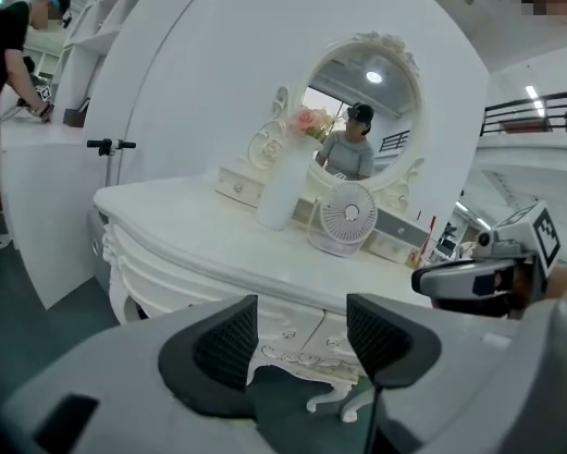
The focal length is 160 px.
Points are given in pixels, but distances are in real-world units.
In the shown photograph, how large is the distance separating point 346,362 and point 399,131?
0.81m

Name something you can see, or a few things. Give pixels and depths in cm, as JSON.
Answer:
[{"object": "drawer", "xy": [286, 328], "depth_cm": 25.8}]

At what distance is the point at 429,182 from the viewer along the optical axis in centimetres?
52.6

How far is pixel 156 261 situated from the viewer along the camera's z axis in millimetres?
225

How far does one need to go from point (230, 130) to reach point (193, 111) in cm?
20.3

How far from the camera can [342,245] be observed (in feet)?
1.25

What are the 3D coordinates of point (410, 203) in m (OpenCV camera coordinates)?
(0.527, -0.095, 0.559)

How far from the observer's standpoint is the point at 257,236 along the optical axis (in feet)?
1.15

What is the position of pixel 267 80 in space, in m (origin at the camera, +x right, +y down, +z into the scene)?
(-0.075, -0.531, 0.473)

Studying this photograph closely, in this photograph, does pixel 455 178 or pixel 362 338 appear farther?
pixel 455 178

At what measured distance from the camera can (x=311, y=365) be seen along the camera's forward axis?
29.3 cm

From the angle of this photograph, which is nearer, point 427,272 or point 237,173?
point 427,272

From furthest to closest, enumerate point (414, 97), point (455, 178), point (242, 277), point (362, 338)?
point (455, 178)
point (414, 97)
point (242, 277)
point (362, 338)

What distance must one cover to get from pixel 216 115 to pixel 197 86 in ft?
0.59

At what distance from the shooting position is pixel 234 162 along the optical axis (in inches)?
23.01

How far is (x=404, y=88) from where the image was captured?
17.14 inches

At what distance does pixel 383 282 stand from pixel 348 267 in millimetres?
97

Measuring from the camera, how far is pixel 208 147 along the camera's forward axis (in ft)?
1.92
